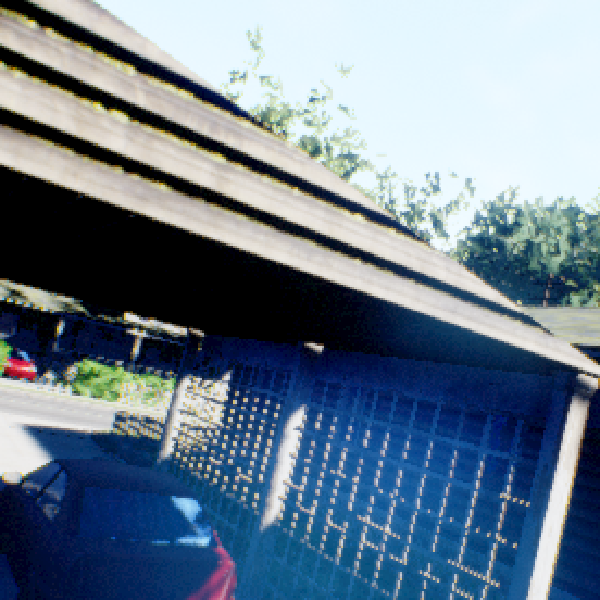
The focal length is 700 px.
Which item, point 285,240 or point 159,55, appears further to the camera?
point 285,240

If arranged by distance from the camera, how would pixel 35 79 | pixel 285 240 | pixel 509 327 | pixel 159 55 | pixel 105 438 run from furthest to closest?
pixel 105 438 → pixel 509 327 → pixel 285 240 → pixel 159 55 → pixel 35 79

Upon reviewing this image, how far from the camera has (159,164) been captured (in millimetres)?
3709

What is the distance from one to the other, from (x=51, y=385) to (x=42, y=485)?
35525 mm

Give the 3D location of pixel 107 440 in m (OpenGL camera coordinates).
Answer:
(-5.54, -4.35, -21.94)

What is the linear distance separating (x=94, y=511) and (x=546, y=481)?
15.4 ft

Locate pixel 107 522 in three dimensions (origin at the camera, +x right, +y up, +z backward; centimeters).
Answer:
(-189, -231, -736)

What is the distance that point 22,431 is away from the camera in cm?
2190

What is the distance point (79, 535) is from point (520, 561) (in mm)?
4343

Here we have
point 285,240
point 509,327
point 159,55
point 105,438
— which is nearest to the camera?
point 159,55

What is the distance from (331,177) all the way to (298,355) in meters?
5.75

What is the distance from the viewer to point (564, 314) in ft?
49.0

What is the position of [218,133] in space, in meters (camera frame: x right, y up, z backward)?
(-0.37, 0.82, -3.84)

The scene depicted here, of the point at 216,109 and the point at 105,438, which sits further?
the point at 105,438

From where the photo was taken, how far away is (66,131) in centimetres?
353

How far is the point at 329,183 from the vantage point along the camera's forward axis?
4.11 meters

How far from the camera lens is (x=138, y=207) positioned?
366cm

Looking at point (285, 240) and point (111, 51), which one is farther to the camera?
point (285, 240)

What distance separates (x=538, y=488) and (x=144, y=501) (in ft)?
14.7

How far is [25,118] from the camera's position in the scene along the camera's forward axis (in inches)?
136

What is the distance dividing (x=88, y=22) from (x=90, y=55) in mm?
142

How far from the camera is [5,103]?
344cm

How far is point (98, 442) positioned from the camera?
22.8m
